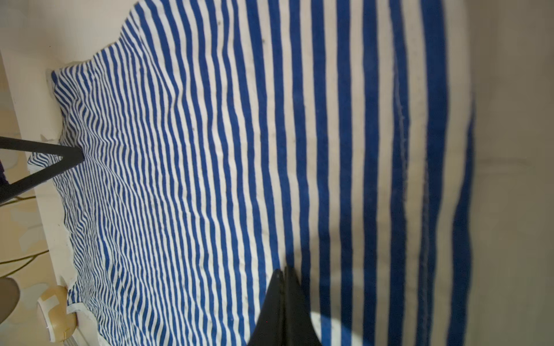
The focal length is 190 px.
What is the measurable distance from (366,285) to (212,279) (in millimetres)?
103

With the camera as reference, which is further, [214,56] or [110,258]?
[110,258]

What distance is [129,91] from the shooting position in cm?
14.8

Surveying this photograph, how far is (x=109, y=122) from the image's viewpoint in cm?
17.6

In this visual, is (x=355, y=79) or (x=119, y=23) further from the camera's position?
(x=119, y=23)

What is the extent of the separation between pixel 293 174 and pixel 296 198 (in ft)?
0.034

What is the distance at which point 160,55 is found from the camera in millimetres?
120

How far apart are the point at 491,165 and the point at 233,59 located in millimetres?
103

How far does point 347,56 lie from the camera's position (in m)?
0.067

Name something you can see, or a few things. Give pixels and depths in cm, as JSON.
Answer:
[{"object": "striped cloth", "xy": [210, 150], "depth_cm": 11.3}]

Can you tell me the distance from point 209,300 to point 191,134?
111 millimetres

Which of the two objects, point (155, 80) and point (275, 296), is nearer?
point (275, 296)

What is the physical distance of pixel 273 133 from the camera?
0.290 ft

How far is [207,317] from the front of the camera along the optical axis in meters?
0.143

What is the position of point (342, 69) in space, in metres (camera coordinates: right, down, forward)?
(0.021, -0.033, 0.069)

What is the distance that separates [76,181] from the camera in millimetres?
258

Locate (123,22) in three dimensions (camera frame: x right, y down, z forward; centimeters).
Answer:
(-11.3, -9.7, 13.6)

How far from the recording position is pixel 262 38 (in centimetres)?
8.2
